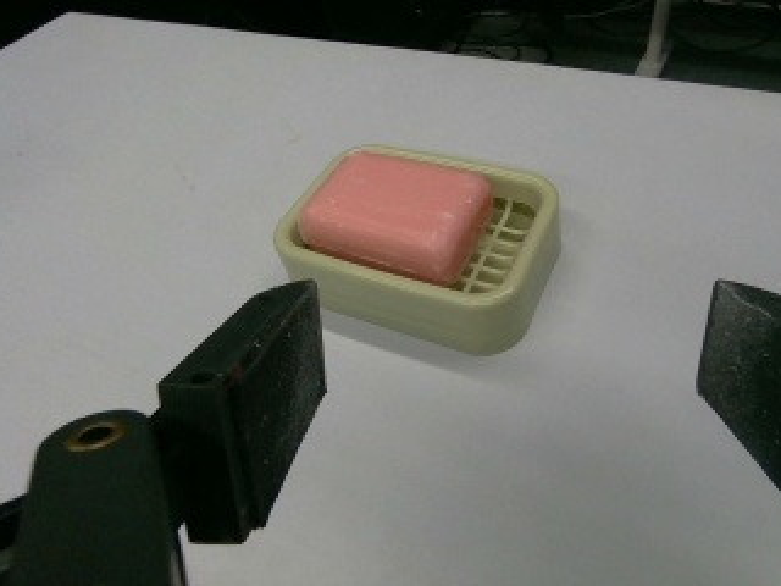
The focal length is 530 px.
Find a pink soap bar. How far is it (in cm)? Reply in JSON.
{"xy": [396, 216], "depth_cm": 22.6}
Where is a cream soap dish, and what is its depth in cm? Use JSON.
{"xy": [506, 303], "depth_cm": 21.2}
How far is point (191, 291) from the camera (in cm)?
27.5
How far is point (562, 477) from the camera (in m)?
0.196
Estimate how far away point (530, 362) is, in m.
0.227
